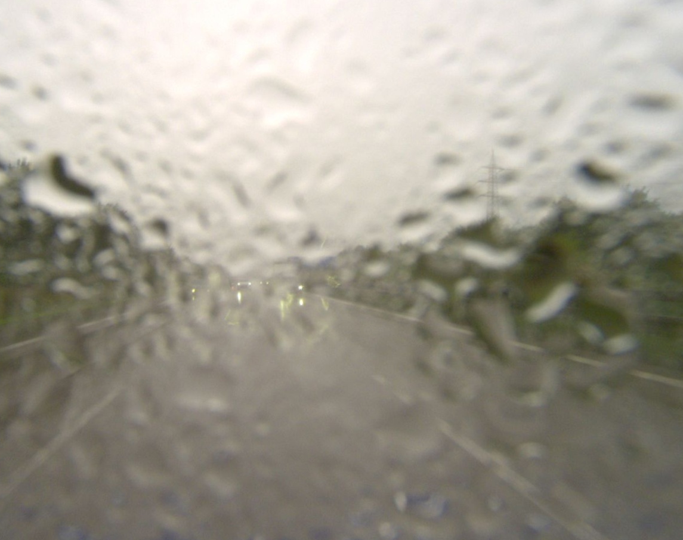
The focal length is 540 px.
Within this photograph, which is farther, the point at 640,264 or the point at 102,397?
the point at 640,264

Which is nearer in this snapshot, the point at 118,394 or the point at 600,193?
the point at 118,394

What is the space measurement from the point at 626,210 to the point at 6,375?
177ft

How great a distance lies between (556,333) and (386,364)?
4501 mm

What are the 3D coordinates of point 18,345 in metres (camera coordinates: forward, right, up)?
(13.08, -8.65, -2.01)

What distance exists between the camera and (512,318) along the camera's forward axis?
48.1ft

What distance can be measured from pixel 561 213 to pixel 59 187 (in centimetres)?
5068

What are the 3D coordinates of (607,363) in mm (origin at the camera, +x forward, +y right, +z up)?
(10544, 4468, -1657)

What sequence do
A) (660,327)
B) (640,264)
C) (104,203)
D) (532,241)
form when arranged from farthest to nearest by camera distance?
(532,241), (104,203), (640,264), (660,327)

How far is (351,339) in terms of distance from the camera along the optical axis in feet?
44.6

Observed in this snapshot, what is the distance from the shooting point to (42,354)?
1135 cm

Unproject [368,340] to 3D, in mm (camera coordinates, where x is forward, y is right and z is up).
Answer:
(13567, 478, -1725)

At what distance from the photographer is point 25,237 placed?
38.6m

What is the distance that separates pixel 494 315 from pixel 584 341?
3.90 m

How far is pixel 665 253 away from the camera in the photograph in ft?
156

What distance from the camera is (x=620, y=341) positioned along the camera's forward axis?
34.5ft

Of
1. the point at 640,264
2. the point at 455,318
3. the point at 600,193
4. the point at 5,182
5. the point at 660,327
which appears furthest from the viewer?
the point at 600,193

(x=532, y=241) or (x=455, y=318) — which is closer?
(x=455, y=318)

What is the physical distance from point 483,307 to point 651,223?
4158cm

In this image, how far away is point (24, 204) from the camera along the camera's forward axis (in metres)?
36.3

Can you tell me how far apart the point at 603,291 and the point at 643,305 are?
6.59 feet

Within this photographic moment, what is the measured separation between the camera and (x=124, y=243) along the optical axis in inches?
2726

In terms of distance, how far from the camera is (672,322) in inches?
411
